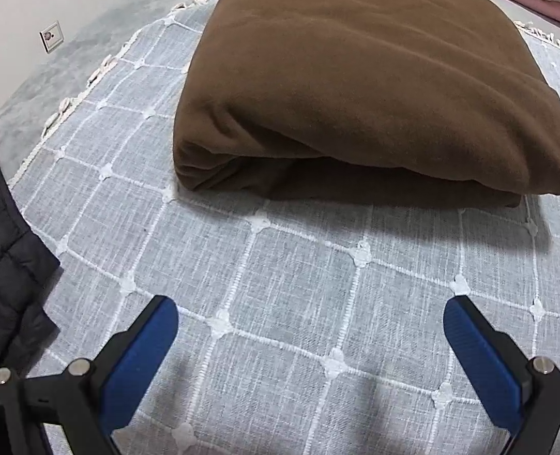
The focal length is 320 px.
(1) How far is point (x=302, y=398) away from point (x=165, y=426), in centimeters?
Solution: ~7.5 cm
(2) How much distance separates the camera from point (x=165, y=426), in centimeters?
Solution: ~13.5 cm
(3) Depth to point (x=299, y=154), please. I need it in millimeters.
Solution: ~166 mm
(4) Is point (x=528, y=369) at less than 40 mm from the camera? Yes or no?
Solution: no
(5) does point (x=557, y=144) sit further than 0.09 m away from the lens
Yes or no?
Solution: yes
